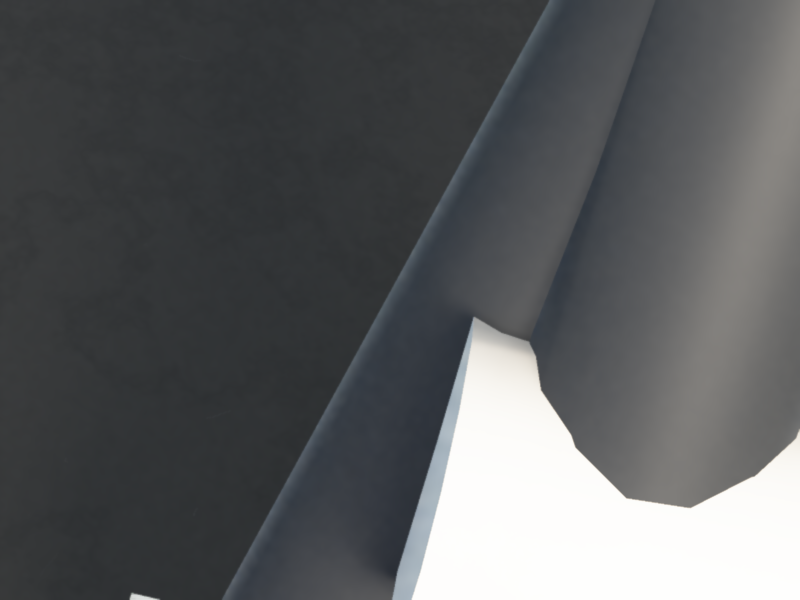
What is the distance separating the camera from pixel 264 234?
77.2 cm

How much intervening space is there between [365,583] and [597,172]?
0.106 metres

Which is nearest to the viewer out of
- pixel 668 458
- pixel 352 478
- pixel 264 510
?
pixel 668 458

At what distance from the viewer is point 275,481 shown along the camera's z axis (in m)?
0.732

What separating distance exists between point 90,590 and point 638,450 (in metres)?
0.224

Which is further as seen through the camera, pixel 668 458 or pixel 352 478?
pixel 352 478

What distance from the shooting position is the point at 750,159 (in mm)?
487

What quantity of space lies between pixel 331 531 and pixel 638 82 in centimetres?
12.2

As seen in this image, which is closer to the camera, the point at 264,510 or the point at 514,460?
the point at 514,460

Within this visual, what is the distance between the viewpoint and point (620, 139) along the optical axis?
50.0cm

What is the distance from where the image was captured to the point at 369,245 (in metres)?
0.776

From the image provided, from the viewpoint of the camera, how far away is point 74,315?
74.9cm

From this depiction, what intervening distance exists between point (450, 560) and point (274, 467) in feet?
0.715

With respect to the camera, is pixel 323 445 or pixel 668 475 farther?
pixel 323 445

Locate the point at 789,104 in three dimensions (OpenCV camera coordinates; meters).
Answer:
(0.059, -0.030, 0.482)

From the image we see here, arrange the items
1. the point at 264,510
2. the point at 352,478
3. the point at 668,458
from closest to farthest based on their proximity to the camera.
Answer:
the point at 668,458 < the point at 352,478 < the point at 264,510

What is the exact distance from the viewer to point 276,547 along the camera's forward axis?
23.33 inches

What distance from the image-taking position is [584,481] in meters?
0.519

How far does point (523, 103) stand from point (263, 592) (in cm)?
12.6

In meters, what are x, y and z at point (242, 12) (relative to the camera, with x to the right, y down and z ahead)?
(-0.040, -0.074, 0.812)

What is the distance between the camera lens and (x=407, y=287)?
21.75 inches

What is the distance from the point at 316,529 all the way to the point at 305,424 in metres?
0.164

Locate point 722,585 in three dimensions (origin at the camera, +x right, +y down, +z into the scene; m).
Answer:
(0.053, 0.047, 0.521)
